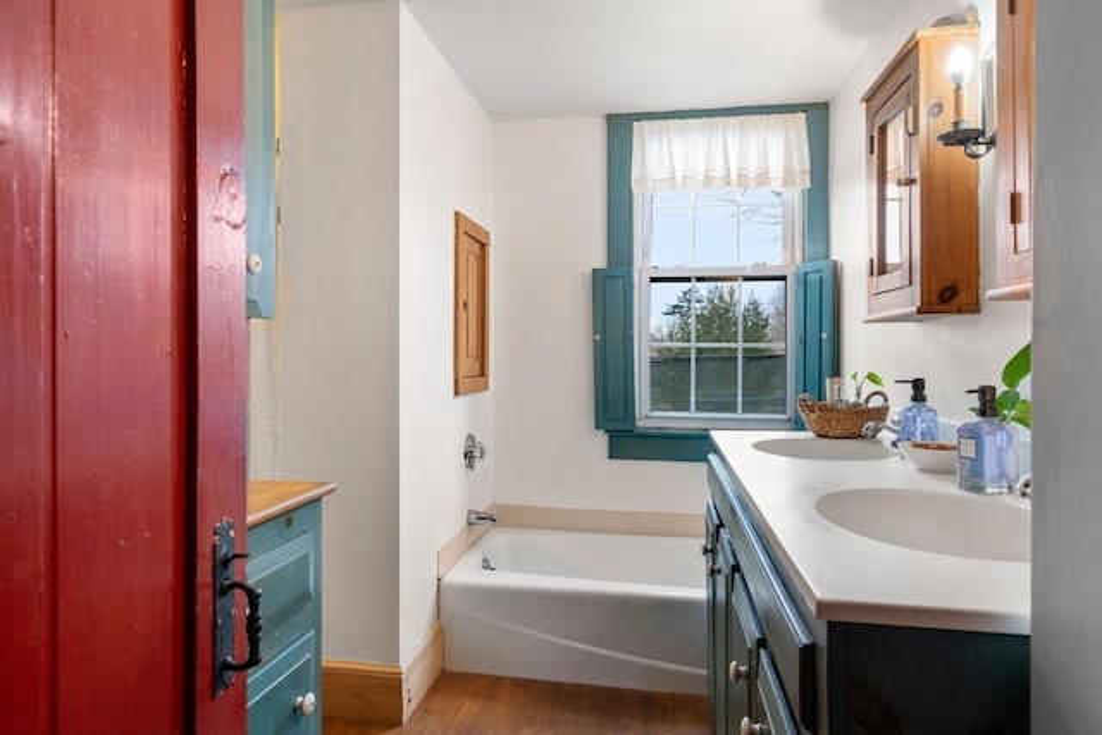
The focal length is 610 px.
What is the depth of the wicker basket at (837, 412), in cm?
189.5
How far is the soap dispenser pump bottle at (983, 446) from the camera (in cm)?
113.7
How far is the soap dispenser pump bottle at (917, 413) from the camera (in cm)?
161.6
